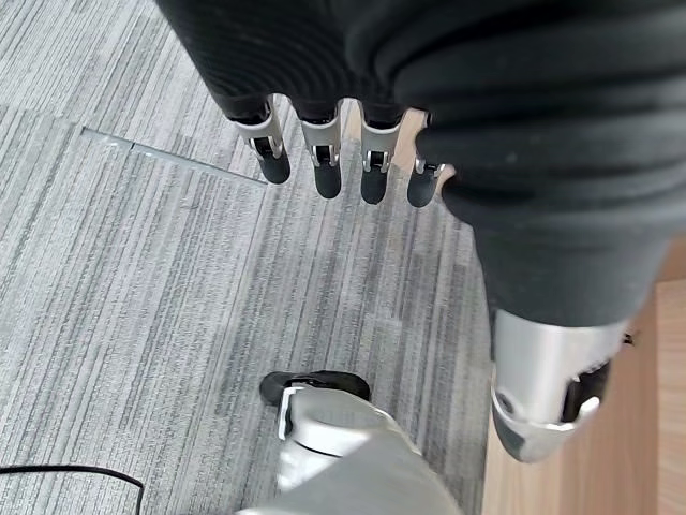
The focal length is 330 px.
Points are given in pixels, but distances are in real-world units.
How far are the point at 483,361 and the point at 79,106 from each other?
0.871m

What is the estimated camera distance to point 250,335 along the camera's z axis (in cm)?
57.6

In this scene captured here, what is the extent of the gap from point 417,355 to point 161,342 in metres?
0.446

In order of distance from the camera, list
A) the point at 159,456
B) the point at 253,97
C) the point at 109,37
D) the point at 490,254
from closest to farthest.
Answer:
the point at 490,254 → the point at 253,97 → the point at 159,456 → the point at 109,37

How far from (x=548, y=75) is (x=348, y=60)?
0.040m

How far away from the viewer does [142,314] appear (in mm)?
541

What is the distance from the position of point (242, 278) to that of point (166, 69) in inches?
16.44

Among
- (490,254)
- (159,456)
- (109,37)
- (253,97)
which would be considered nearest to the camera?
(490,254)

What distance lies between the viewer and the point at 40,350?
49.8 centimetres

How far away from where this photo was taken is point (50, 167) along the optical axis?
54.7 centimetres

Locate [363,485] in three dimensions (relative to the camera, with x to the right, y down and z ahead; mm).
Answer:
(9, 137, 222)

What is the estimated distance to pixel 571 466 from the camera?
603 millimetres

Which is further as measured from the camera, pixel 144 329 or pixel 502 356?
pixel 144 329

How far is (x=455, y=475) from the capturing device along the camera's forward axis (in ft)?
2.039

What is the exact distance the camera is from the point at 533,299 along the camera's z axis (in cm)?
6.3

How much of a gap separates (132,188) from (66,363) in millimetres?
292

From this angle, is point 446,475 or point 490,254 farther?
point 446,475

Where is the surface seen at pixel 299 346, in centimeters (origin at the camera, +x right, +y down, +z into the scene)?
(-9.0, 12.3, 59.4)

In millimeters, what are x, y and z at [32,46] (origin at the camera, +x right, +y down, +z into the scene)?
(-550, -397, 573)

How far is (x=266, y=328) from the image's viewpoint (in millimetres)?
585

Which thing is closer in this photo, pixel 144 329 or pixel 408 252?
pixel 144 329

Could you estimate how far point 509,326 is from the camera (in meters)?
0.071

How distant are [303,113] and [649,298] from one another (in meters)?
0.887
